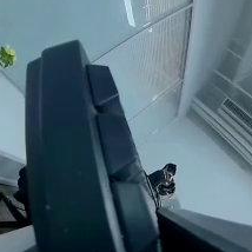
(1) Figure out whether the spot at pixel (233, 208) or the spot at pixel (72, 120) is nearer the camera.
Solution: spot at pixel (72, 120)
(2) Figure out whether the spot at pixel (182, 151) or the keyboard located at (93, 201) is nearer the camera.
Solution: keyboard located at (93, 201)
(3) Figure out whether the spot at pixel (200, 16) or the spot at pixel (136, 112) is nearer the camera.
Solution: spot at pixel (200, 16)
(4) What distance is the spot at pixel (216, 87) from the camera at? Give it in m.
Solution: 2.99
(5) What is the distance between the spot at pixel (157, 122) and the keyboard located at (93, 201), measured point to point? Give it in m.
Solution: 2.64
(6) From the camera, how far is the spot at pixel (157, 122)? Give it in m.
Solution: 2.66
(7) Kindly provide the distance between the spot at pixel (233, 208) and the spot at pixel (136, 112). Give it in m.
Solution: 2.37
